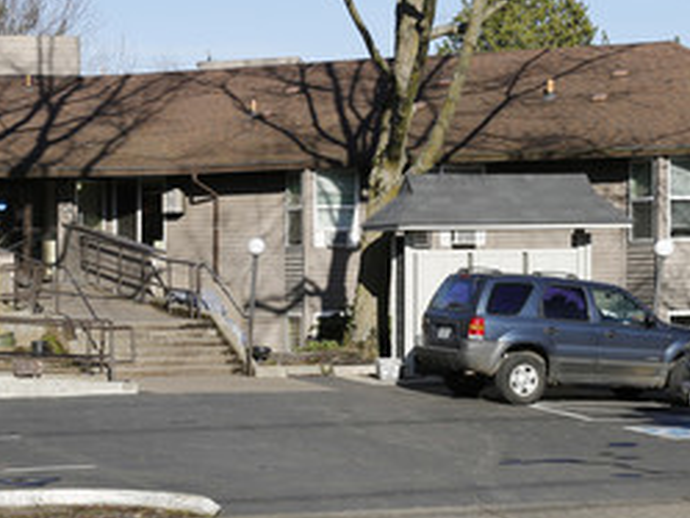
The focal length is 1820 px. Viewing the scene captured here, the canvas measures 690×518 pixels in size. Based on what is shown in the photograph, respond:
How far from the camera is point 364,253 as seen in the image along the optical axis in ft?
109

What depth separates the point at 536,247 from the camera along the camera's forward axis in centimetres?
3177

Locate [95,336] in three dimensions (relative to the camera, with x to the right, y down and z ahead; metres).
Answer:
(-4.31, 1.35, 31.40)

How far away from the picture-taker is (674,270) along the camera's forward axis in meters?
35.6

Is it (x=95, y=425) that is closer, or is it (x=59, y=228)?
(x=95, y=425)

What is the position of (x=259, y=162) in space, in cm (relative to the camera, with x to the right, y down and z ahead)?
(-166, -188, 3534)

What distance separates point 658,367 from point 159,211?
47.0ft

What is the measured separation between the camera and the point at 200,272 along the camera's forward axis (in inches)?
1427

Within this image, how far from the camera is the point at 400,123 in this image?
105 feet

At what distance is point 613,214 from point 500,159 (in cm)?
425

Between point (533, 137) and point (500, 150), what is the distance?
87 centimetres

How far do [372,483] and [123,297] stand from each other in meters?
17.0

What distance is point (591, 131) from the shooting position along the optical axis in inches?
1403

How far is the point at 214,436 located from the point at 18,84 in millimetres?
21036

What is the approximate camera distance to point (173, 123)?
3805 centimetres

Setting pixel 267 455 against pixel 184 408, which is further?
pixel 184 408

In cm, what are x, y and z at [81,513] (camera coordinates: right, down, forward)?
(-230, 223, 1590)

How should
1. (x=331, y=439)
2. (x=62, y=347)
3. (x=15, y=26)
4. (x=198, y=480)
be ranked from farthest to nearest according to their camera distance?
(x=15, y=26), (x=62, y=347), (x=331, y=439), (x=198, y=480)

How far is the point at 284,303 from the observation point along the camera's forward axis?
36.5m

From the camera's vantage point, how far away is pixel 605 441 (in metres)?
22.4

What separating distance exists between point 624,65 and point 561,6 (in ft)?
109

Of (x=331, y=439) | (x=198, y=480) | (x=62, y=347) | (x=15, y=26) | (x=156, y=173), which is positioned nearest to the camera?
(x=198, y=480)

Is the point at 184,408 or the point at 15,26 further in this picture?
the point at 15,26
